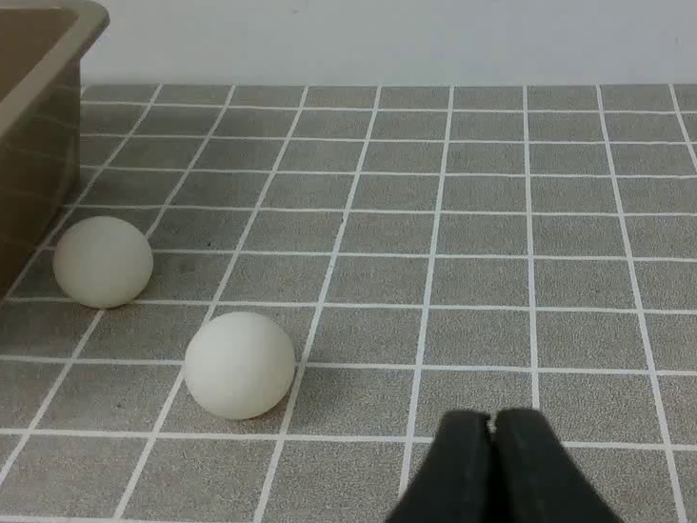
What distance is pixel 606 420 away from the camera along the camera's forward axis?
0.326 metres

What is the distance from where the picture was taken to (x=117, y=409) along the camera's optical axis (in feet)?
1.178

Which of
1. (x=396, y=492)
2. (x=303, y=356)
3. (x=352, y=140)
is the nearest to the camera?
(x=396, y=492)

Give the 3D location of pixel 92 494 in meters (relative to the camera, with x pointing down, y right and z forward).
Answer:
(0.083, -0.090, 0.325)

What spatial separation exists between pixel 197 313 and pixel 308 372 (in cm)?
6.8

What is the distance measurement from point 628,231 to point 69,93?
0.970ft

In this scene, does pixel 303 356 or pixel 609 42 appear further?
pixel 609 42

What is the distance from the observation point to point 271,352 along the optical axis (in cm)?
33.2

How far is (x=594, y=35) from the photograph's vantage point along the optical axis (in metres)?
0.547

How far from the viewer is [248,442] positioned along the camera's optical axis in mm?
337

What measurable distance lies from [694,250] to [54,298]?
304 millimetres

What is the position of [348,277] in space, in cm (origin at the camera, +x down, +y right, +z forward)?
(0.8, 0.0, 41.6)

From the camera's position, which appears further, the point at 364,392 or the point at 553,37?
the point at 553,37

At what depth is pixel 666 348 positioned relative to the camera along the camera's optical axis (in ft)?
1.163

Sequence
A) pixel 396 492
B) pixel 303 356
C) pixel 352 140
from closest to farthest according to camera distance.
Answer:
pixel 396 492 < pixel 303 356 < pixel 352 140

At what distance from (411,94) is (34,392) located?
30.7 centimetres

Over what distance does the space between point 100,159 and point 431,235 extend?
0.695ft

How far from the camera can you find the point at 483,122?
0.533 m

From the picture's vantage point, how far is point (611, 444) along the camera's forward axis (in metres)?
0.316

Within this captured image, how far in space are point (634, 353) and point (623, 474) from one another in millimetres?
65

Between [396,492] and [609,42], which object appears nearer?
[396,492]

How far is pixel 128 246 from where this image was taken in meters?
0.401

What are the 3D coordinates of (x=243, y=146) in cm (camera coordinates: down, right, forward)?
(-6.9, -6.2, 53.1)
